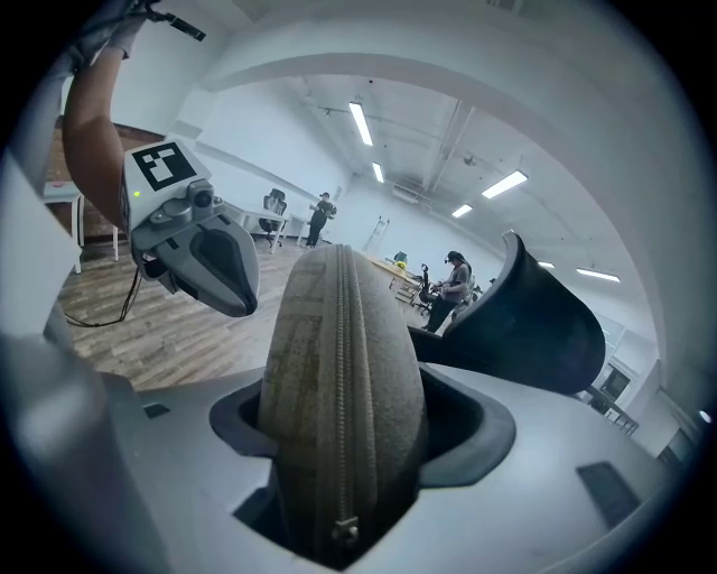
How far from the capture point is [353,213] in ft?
21.348

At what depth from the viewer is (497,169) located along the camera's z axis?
2669 millimetres

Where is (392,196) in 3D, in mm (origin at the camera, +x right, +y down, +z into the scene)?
(1471, -3247, 6179)

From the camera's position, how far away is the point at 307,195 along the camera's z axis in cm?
504.7

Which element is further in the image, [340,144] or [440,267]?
[440,267]

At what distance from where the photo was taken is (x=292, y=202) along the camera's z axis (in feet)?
15.173

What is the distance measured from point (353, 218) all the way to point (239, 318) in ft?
19.268

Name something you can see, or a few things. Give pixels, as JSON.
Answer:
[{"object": "beige zippered pouch", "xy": [343, 369]}]

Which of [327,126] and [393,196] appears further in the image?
[393,196]

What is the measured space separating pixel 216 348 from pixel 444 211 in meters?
7.236

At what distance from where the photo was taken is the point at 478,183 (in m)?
3.763

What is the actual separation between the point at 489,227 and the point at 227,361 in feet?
24.522

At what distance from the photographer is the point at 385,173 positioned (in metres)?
5.850

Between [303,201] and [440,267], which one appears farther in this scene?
[440,267]

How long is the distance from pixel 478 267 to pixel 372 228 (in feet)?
14.572

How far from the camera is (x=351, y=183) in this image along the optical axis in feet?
20.944

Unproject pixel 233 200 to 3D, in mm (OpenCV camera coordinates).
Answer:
(-2515, -1639, 2864)

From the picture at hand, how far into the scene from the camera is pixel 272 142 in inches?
114.28
